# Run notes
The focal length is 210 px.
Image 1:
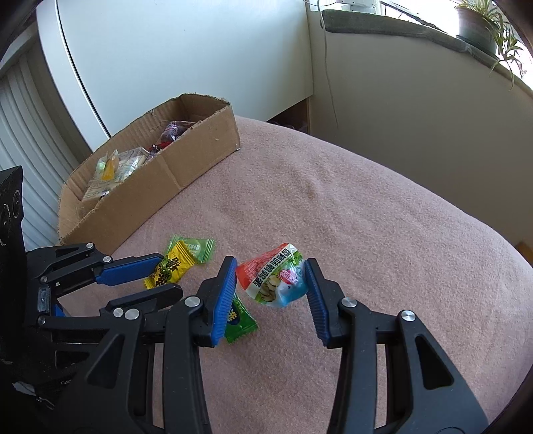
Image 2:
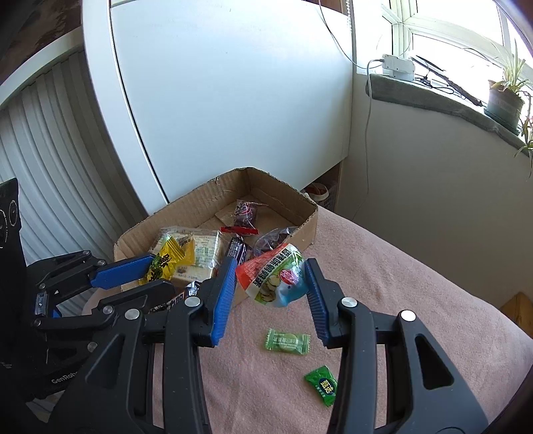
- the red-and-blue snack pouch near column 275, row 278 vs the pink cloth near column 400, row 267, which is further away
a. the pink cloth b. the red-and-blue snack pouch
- a
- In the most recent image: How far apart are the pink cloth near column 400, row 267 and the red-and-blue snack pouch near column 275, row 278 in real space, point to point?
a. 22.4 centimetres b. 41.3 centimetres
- a
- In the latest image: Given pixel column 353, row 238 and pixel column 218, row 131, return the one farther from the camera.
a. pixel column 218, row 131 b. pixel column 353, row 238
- a
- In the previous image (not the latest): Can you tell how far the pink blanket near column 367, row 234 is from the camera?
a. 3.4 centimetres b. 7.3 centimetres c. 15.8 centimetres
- c
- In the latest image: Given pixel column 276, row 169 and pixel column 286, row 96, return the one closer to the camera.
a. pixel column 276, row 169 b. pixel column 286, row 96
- b
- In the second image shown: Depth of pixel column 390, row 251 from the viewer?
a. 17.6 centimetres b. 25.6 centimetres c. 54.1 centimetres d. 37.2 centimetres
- b
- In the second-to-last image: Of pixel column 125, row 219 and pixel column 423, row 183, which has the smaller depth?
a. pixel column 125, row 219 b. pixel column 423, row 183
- a
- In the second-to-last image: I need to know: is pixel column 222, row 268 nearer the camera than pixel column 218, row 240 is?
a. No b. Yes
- b
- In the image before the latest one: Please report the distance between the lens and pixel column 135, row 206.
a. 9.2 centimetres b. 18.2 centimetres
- b
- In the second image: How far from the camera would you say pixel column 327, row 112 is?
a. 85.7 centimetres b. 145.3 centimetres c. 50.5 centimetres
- c
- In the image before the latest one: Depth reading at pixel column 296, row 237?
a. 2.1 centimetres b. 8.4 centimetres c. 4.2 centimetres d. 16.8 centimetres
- d
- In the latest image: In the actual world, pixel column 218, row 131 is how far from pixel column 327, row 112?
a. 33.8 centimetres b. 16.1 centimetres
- a
